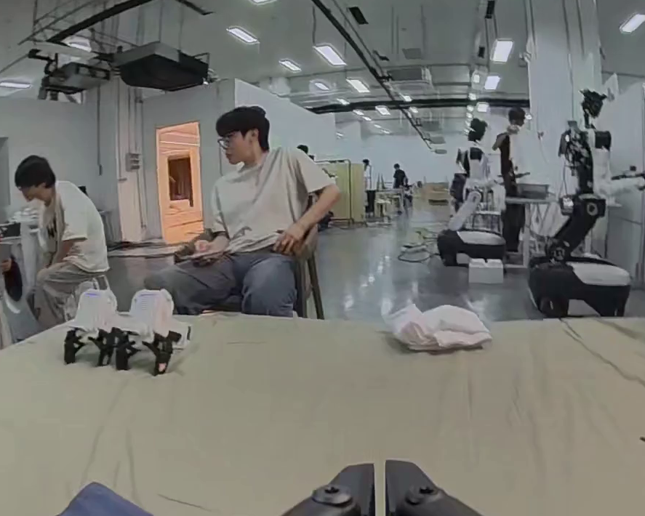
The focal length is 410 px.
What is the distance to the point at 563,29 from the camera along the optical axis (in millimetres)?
4831

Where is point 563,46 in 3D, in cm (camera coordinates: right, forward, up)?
(340.9, 489.0, 323.1)

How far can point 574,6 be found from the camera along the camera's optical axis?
15.315ft

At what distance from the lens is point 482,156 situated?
3.895 metres

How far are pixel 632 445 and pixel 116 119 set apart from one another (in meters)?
8.551

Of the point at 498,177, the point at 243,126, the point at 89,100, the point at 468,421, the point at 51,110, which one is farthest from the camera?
the point at 89,100

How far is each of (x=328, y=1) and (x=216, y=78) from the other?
8.676 feet

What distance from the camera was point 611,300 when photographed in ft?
7.247

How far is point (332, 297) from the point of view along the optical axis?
11.500 ft

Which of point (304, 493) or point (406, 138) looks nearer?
point (304, 493)

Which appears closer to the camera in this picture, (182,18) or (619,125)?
(619,125)

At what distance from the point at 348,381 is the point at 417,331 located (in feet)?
0.742

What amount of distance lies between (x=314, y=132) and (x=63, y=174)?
4803 mm

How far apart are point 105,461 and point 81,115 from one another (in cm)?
840.8

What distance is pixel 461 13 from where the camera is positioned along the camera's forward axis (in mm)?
6474

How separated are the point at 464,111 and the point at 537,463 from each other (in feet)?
25.092

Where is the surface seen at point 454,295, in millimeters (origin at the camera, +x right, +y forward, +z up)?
(1043, 3142, -292)

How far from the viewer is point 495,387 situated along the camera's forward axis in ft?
2.351

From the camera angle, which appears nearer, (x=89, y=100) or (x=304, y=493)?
(x=304, y=493)

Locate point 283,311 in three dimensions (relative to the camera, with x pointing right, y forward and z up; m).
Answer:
(-0.141, 1.457, -0.187)

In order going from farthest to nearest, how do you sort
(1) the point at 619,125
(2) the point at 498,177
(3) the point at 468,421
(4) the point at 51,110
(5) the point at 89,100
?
(5) the point at 89,100
(4) the point at 51,110
(2) the point at 498,177
(1) the point at 619,125
(3) the point at 468,421

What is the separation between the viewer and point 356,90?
769.1 cm

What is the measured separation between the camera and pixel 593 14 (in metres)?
4.578
